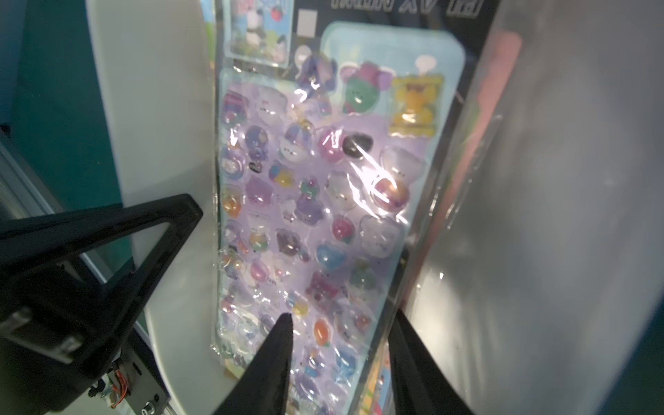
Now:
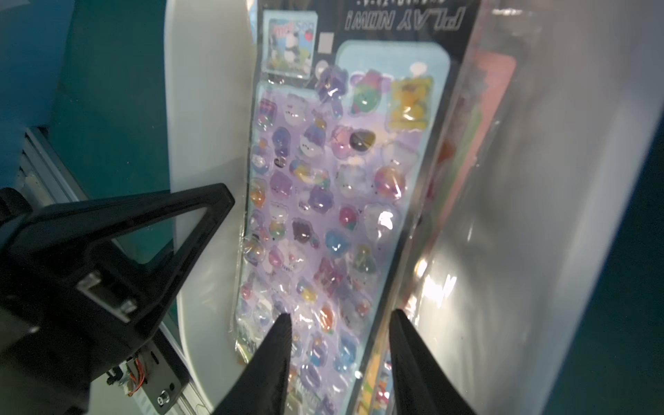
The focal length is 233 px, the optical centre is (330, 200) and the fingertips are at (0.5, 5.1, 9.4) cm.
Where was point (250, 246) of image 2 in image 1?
[228, 259]
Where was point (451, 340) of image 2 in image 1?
[445, 349]
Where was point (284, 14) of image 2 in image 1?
out of view
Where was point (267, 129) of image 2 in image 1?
[238, 128]
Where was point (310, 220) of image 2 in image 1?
[297, 232]
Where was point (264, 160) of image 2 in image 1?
[236, 165]
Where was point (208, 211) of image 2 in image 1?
[170, 226]
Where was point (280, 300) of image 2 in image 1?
[267, 314]
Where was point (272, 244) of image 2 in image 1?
[253, 257]
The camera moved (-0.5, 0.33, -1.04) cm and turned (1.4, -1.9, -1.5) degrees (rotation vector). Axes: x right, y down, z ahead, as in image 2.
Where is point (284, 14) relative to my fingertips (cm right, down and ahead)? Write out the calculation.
Match in image 1: out of view, so can't triangulate
Depth ≈ 10.7 cm
Right of the camera ≈ -2.1 cm
Down from the camera ≈ -8.0 cm
Offset = (right, down, depth) - fingertips = (-2.1, -8.0, 10.7) - (0.5, 5.1, 9.4) = (-2.6, -13.1, 1.3) cm
Would the fingertips close on that exact spot? no
